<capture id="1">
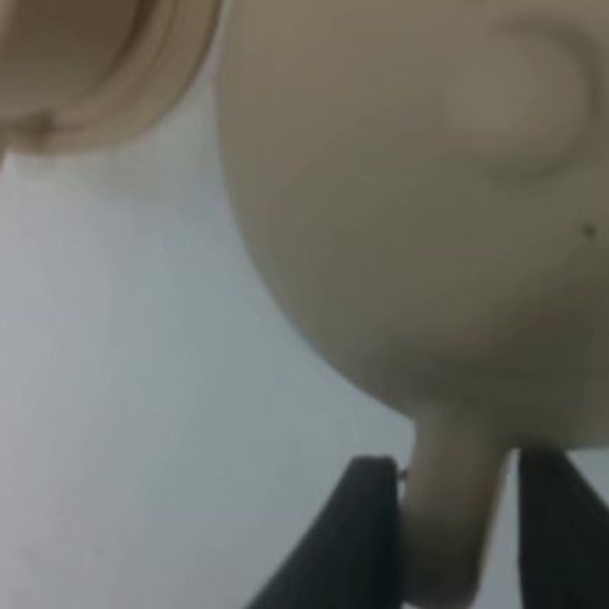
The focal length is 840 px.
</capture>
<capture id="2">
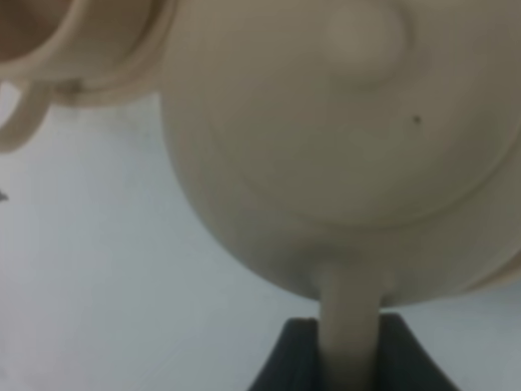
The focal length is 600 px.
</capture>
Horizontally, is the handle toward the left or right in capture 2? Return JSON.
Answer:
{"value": "left"}
